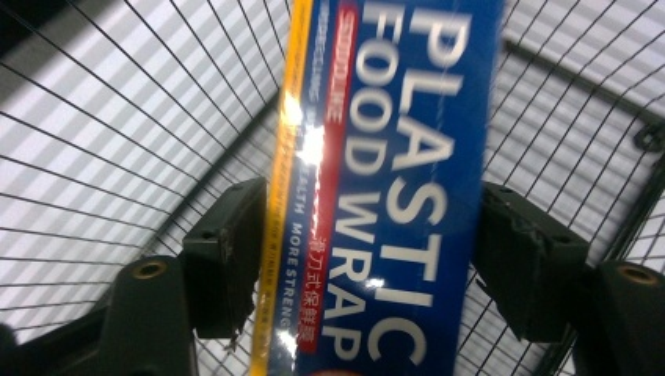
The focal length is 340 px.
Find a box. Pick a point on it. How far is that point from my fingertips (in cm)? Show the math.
Where the fingertips would meet: at (358, 207), depth: about 11.2 cm
Box: at (375, 199), depth: about 8.2 cm
Ahead = object depth - fingertip depth = 8.2 - 11.2 = -3.0 cm
Right of the fingertips: about 0.2 cm
Down from the fingertips: about -0.4 cm
Straight-line distance = sqrt(ahead^2 + right^2 + down^2) = sqrt((-3.0)^2 + 0.2^2 + (-0.4)^2) = 3.0 cm
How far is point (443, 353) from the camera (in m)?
0.082
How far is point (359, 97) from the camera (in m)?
0.082
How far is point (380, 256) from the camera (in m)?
0.082
